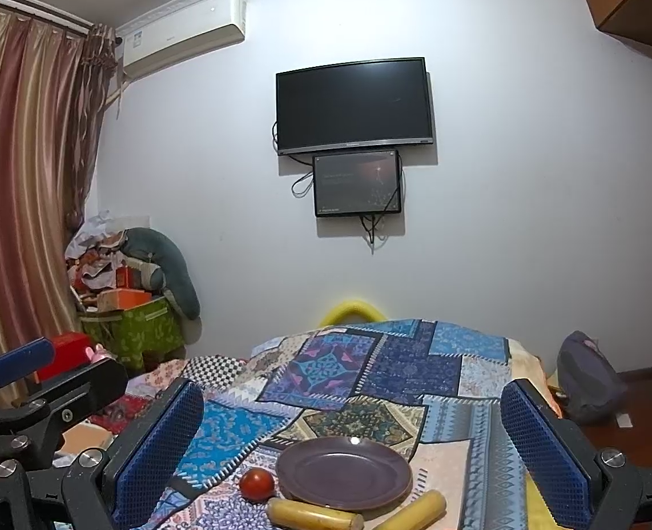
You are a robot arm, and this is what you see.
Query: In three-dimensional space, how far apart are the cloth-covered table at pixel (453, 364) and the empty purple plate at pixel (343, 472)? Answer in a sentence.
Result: As the crow flies, the cloth-covered table at pixel (453, 364) to the empty purple plate at pixel (343, 472) is 39.0 cm.
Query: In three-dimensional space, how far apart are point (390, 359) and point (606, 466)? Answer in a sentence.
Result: As the crow flies, point (390, 359) to point (606, 466) is 75.0 cm.
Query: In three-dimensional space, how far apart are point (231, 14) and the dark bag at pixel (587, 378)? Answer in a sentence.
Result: As the crow flies, point (231, 14) to the dark bag at pixel (587, 378) is 256.4 cm.
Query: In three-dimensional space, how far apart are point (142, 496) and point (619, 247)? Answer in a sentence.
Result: As the crow flies, point (142, 496) to point (619, 247) is 201.2 cm.
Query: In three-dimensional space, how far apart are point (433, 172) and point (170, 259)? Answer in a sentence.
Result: As the crow flies, point (433, 172) to point (170, 259) is 138.0 cm.
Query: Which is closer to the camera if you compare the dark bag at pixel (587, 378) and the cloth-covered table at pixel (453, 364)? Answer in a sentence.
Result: From the camera's viewpoint, the closer of the dark bag at pixel (587, 378) and the cloth-covered table at pixel (453, 364) is the cloth-covered table.
